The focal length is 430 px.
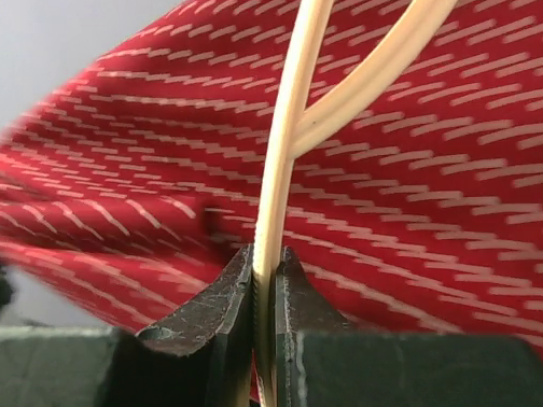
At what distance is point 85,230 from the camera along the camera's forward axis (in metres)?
0.238

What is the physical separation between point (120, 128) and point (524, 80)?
21.6cm

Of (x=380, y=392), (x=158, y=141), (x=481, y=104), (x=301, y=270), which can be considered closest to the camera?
(x=380, y=392)

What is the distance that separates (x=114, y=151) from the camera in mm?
259

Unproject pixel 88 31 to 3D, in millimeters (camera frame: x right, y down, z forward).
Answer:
(-310, -292, 722)

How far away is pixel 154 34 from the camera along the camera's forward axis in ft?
0.726

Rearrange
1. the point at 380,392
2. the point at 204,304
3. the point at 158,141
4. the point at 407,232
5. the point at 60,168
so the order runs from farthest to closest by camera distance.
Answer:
the point at 60,168 > the point at 158,141 > the point at 407,232 > the point at 204,304 > the point at 380,392

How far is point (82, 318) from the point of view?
0.798m

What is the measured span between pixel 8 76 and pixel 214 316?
0.766 m

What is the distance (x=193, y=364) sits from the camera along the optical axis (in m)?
0.043

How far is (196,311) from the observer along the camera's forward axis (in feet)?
0.287

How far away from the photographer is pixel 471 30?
13.8 centimetres

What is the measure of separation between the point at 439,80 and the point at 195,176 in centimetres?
13.2

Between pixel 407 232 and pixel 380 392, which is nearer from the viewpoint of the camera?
pixel 380 392

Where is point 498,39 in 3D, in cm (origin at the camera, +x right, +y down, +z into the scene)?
(7.4, -5.4, 13.5)

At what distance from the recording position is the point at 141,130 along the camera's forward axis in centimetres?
24.6

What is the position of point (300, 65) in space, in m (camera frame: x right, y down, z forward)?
(0.007, -0.031, 0.096)

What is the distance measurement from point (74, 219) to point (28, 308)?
2.088 ft

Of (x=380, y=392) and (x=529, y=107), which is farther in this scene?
(x=529, y=107)

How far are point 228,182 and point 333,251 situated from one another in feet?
0.236

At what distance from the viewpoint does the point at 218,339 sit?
70 mm

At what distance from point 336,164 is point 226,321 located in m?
0.099

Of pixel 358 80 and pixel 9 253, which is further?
pixel 9 253
